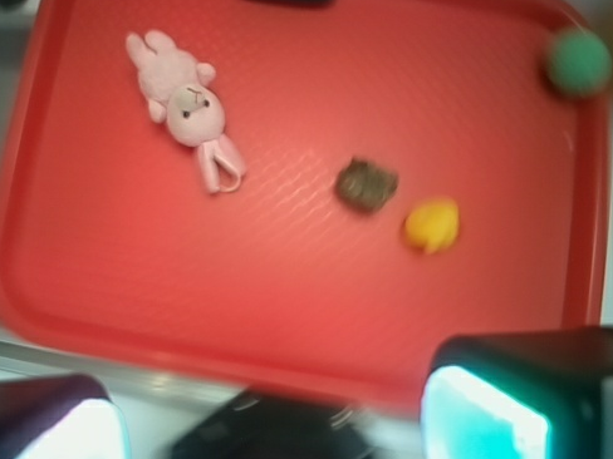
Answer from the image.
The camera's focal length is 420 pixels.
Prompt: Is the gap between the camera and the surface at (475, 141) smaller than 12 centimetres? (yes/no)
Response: no

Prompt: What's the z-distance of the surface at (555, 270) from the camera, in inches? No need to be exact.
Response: 11 inches

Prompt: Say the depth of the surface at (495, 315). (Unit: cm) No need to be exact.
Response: 28 centimetres

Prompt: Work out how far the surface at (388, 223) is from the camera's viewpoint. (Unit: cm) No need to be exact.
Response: 28 centimetres

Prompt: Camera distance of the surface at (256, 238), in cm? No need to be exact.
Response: 27 centimetres

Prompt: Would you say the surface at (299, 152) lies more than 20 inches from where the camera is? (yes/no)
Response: no

